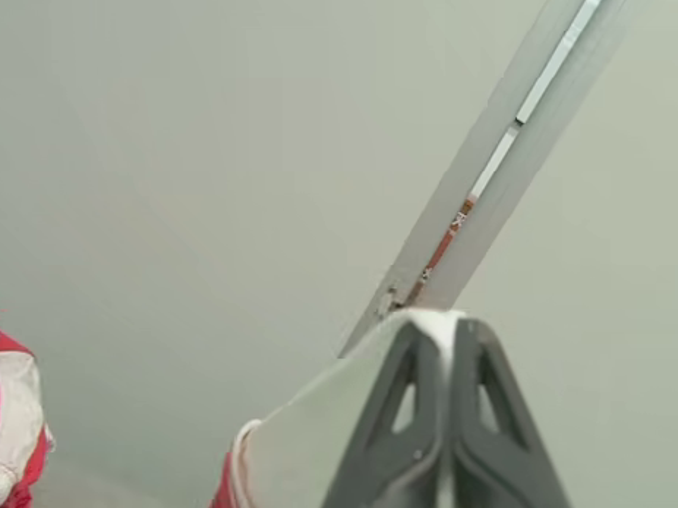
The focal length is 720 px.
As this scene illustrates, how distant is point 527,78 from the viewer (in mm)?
694

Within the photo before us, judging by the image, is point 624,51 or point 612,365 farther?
point 612,365

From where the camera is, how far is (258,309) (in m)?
0.741

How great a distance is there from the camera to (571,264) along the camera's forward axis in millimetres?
733

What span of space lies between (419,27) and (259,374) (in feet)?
1.256

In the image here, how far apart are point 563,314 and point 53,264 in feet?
1.708

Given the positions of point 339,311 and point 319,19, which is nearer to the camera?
point 319,19

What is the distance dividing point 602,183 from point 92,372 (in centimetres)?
55.8

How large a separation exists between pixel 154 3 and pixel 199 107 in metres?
0.097

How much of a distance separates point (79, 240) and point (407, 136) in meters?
0.335

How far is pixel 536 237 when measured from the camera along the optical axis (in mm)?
727

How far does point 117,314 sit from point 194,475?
7.57 inches

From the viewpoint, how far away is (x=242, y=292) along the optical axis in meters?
0.737

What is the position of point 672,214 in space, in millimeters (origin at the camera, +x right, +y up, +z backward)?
(354, 43, -724)

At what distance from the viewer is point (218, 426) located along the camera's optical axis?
30.07 inches

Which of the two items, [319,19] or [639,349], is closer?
[319,19]

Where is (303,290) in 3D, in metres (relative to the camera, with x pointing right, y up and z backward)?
(-0.034, -0.038, -0.738)

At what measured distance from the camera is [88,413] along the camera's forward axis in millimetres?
762

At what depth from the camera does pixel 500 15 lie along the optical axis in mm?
682

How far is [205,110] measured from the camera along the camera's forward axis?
27.56 inches

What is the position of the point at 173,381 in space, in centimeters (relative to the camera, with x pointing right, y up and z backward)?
(-17.0, -13.3, -75.6)
